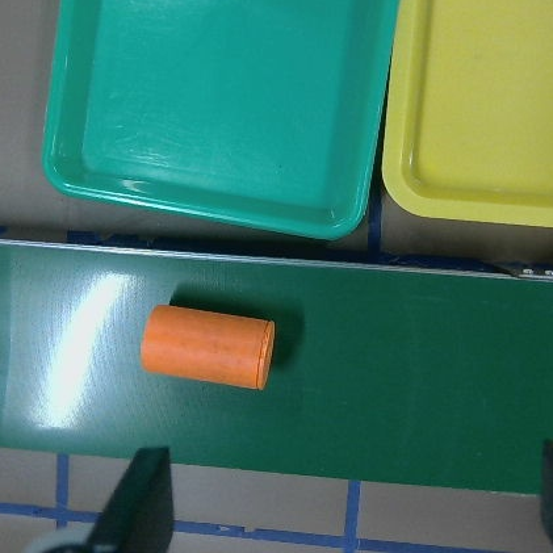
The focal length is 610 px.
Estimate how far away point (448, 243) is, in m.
0.479
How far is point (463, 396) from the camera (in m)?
0.419
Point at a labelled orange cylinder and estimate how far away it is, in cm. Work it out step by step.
Pixel: (187, 343)
Edges: (143, 335), (271, 356)
Span in pixels = √((271 - 143)² + (356 - 335)²) = 130 px
Actual span ≈ 8.7 cm
Depth = focal length × actual span / span in pixels = 610 × 8.7 / 130 = 40.8 cm
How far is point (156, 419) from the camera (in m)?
0.439
